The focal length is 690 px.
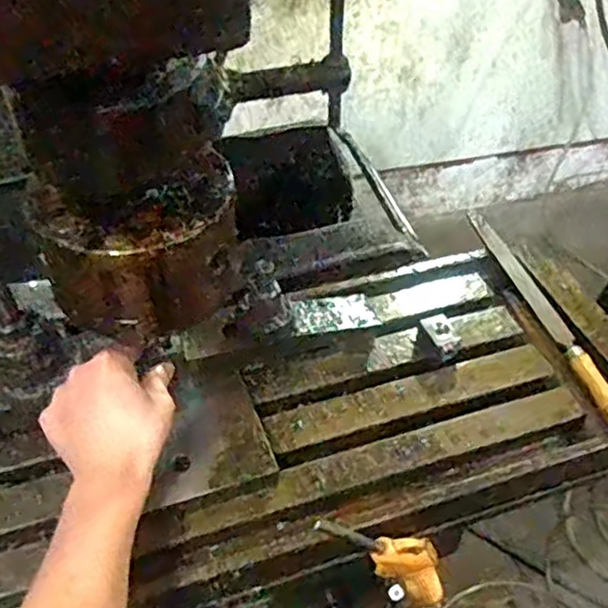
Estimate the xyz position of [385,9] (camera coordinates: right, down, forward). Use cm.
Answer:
(19.5, -70.6, 166.7)

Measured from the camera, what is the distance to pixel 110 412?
0.44m

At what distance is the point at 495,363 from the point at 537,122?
1.69m

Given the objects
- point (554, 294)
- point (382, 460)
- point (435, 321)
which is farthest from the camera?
point (554, 294)

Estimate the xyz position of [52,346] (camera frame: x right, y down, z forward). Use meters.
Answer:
(-0.176, 0.030, 0.482)

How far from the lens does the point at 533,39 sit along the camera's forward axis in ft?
6.02

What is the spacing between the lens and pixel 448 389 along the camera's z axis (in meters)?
0.56

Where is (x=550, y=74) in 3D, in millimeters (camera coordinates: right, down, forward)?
(693, -646, 1947)

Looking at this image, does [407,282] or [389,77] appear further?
[389,77]

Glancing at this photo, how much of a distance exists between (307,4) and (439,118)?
57.1 centimetres

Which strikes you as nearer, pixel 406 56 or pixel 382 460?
pixel 382 460

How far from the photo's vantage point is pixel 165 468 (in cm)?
48.2

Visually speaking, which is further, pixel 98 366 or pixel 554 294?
pixel 554 294

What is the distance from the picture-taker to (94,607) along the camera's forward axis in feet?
1.11

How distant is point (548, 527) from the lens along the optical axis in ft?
4.59

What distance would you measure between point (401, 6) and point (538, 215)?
0.86m

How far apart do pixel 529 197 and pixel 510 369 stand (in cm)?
176.9

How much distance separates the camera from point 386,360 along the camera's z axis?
0.59 meters

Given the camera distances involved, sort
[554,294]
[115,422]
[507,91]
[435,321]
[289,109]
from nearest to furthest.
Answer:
[115,422] < [435,321] < [554,294] < [289,109] < [507,91]

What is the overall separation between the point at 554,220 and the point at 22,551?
6.716ft

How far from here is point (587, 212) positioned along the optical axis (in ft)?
7.21

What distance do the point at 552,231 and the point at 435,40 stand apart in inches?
30.76

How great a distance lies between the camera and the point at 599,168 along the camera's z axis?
7.360ft
